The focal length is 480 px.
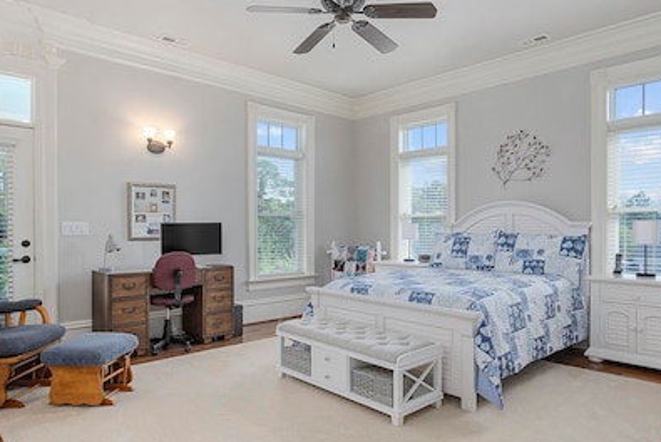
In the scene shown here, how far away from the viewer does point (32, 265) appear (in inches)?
172

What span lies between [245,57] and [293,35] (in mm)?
879

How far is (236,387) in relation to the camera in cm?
356

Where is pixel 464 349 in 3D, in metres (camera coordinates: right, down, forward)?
(0.88, 0.84, 3.09)

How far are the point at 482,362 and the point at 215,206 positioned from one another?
11.8ft

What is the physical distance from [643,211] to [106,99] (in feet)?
17.1

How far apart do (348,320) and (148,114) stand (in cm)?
305

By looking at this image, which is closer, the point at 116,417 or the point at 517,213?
the point at 116,417

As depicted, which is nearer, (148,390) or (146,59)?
(148,390)

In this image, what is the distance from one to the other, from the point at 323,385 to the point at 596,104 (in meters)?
3.71

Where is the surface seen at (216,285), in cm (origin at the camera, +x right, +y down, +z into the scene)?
(-117, 67, 503)

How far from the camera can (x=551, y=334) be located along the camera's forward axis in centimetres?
377

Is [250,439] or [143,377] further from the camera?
[143,377]

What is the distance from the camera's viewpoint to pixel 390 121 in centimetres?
657

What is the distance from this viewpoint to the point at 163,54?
5.11 meters

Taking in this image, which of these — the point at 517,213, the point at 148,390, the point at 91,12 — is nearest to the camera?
the point at 148,390

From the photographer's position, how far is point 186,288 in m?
4.84

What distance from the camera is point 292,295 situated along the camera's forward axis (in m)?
6.32

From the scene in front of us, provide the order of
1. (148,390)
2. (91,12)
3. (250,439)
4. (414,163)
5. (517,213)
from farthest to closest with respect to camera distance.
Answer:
(414,163) > (517,213) > (91,12) > (148,390) > (250,439)

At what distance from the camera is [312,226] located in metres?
6.51

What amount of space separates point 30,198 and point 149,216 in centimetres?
105

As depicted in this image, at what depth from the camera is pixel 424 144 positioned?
6.26 m

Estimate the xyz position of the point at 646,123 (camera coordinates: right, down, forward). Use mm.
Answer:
(2912, -896, 4309)
